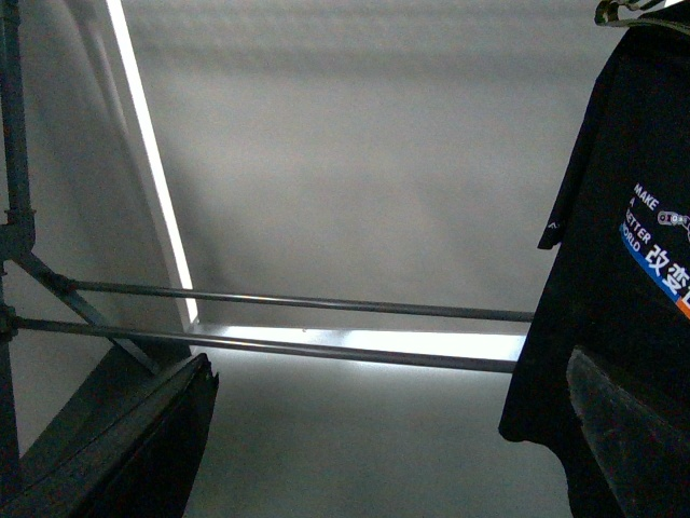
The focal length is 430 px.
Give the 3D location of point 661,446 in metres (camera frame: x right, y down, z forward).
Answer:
(0.054, 0.031, 0.073)

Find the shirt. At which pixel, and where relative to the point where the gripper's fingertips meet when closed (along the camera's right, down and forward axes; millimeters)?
(615, 270), offset (381, -14, 513)

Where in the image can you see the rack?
(301, 305)

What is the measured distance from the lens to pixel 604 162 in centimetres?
58.2

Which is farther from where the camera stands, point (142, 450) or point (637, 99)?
point (637, 99)

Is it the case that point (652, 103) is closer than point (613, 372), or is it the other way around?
point (613, 372)

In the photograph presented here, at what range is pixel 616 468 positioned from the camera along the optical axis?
84 millimetres

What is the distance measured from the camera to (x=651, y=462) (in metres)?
0.075

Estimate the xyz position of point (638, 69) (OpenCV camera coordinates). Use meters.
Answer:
(0.364, -0.241, 0.527)

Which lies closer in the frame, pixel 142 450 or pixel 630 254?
pixel 142 450

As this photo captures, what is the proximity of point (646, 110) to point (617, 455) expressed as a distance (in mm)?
601

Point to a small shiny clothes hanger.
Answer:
(634, 4)

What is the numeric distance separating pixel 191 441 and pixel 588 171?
2.133 ft

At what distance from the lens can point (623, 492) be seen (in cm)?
8.2

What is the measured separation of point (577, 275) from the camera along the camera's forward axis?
656mm

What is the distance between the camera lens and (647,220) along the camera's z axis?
21.54 inches

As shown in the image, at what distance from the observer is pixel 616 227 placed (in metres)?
0.605

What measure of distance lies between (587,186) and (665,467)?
62.1 cm

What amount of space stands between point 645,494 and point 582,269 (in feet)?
2.132

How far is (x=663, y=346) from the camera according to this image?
1.741 ft
